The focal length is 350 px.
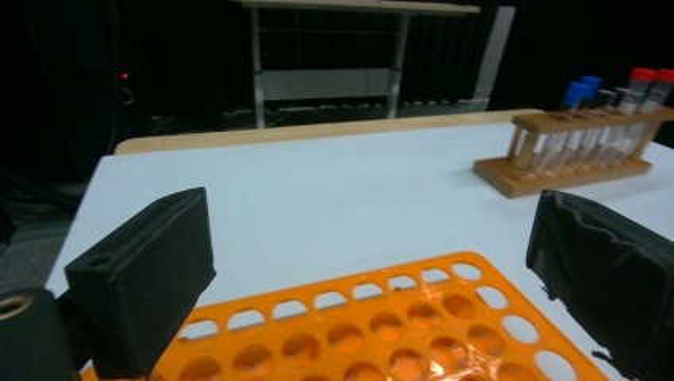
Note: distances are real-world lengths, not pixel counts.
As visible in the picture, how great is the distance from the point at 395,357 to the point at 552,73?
144.5 centimetres

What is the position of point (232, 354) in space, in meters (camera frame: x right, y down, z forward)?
(-0.046, 0.074, 0.155)

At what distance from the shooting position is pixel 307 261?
10.95 inches

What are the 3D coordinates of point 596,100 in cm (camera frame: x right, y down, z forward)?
(30.1, -10.4, 39.4)

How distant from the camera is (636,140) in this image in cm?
44.0

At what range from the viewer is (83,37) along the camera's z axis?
1128 millimetres

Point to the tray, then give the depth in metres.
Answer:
(382,326), 0.180 metres

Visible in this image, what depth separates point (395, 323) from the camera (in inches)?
7.10

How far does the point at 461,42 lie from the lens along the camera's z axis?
2412mm

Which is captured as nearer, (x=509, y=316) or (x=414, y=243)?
(x=509, y=316)

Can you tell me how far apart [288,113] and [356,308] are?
7.042 feet

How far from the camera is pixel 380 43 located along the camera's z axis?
207.5cm

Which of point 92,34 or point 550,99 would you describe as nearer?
point 92,34

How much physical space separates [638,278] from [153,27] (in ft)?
6.47

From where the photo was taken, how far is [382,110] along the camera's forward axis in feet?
7.82

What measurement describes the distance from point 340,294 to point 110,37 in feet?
4.62

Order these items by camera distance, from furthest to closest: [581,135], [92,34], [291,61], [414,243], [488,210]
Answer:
[291,61] > [92,34] > [581,135] > [488,210] > [414,243]

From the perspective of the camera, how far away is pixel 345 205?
349mm
